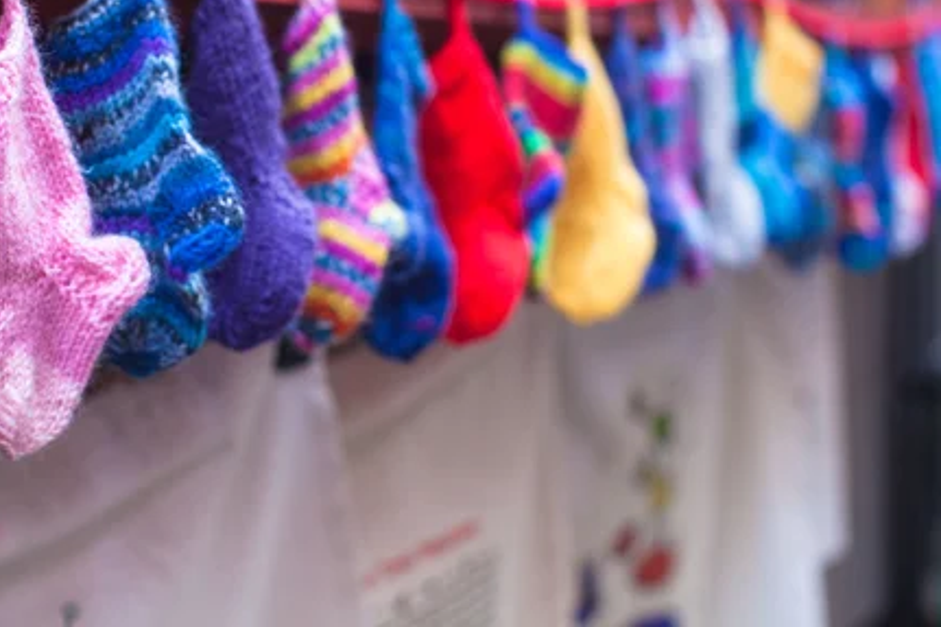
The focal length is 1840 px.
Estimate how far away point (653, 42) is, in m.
0.839
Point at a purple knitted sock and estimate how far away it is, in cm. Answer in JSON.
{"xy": [247, 156], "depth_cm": 56.7}
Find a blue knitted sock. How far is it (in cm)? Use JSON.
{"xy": [143, 158], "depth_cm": 53.2}
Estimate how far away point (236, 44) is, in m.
0.564
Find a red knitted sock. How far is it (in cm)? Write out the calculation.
Pixel: (474, 184)
Edge pixels: (457, 1), (492, 333)
Span in the image = sqrt((492 - 457)**2 + (333 - 1)**2) = 334 px
Physical span ~ 12.2 cm
Distance from the camera = focal length * physical span / span in the image = 1840 * 12.2 / 334 = 67.2 cm
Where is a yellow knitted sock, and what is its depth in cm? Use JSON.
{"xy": [599, 199], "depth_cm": 73.8}
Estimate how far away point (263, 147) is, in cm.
56.9
